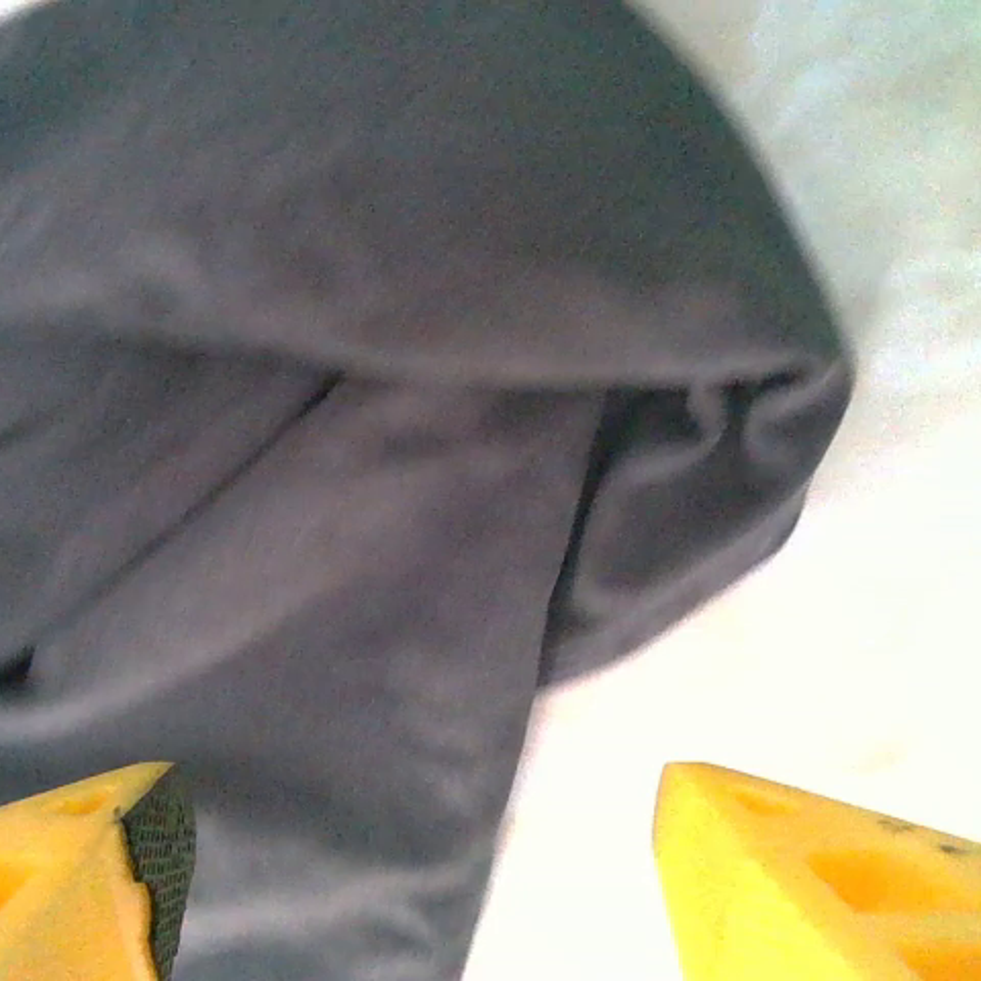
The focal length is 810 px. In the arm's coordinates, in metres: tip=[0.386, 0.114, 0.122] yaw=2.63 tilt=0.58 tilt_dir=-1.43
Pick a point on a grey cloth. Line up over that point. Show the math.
Grey cloth: at (274, 383)
Going straight down, the gripper lands at: (584, 644)
Gap right in the image ~ -0.068 m
Gap up in the image ~ 0.063 m
Image right, in the arm's axes = (cos(yaw), sin(yaw)) = (cos(2.63), sin(2.63)) = (-0.872, 0.490)
Image up, in the arm's axes = (-sin(yaw), cos(yaw)) = (-0.490, -0.872)
Move = gap right * image right + gap up * image up = -0.068 * (-0.872, 0.490) + 0.063 * (-0.490, -0.872) = (0.028, -0.088) m
Target = tip + move = (0.386, 0.114) + (0.028, -0.088) = (0.414, 0.026) m
Length of the move = sqrt(0.028**2 + (-0.088)**2) = 0.092 m
Lined up before the move (within 0.02 m)? 0.092 >= 0.02, so no
